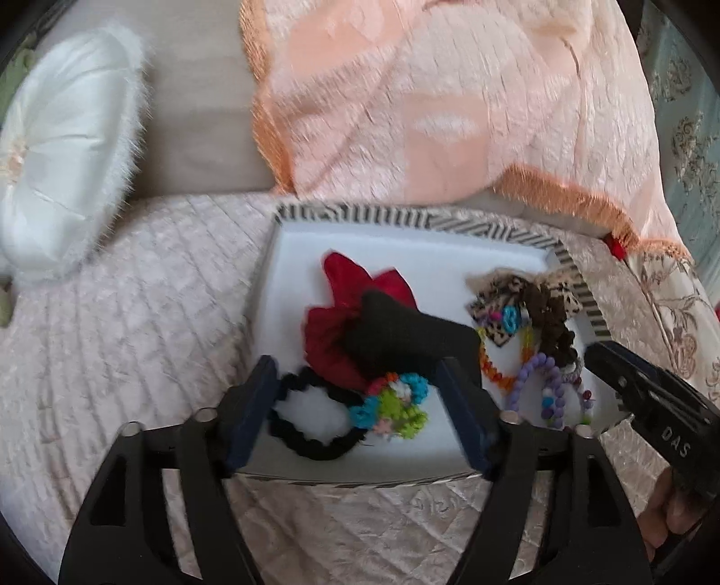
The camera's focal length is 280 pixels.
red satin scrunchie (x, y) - <351, 296>
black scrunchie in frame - yes
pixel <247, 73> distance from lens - 23.5 cm
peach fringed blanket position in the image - <450, 99>
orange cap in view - no
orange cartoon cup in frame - no
